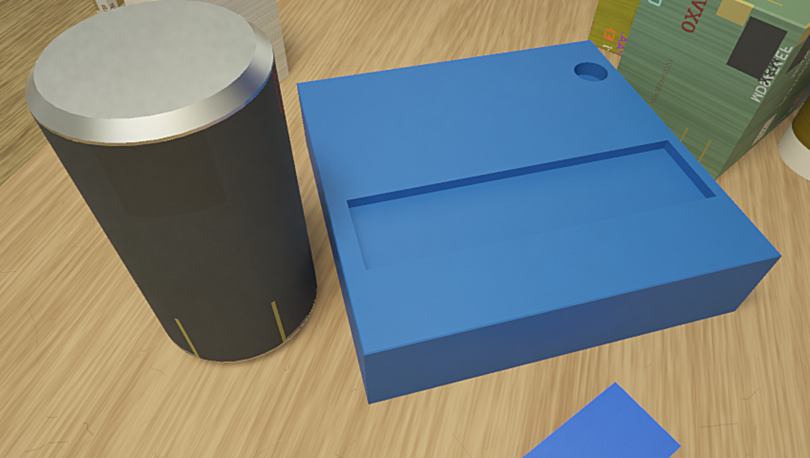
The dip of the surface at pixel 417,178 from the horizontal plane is 0 degrees.
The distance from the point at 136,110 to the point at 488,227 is 14 centimeters.
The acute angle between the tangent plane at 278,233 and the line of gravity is 0 degrees.
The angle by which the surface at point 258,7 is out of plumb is 0 degrees.
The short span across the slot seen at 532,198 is 4 centimeters.
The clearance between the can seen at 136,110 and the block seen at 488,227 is 1 centimeter.
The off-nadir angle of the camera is 40 degrees.
